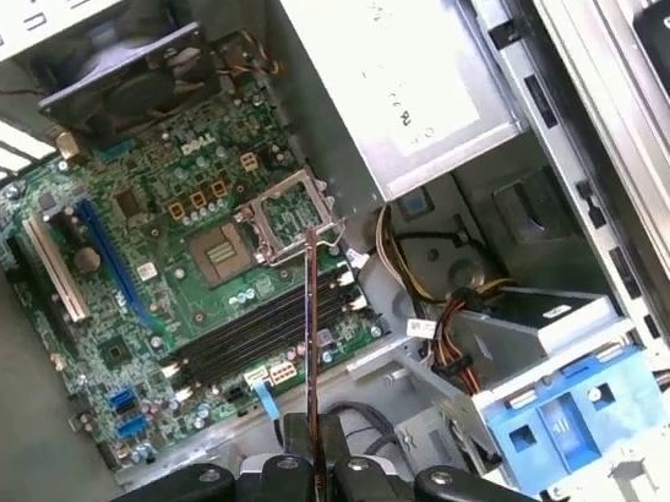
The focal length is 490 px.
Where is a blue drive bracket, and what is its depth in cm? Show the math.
Location: (594, 403)
Edge pixels: (554, 375), (598, 458)
Size in the image = √((598 − 554)² + (458 − 375)²) = 94 px
Physical size ≈ 4.4 cm
Distance = focal length × physical size / size in the image = 490 × 4.4 / 94 = 22.9 cm
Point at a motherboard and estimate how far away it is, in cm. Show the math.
Location: (148, 255)
Edge pixels: (40, 337), (331, 203)
Size in the image = √((331 − 40)² + (337 − 203)²) = 320 px
Physical size ≈ 24.8 cm
Distance = focal length × physical size / size in the image = 490 × 24.8 / 320 = 38.0 cm
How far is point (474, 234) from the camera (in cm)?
39.0
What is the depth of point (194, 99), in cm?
32.0
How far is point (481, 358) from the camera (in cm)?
34.0
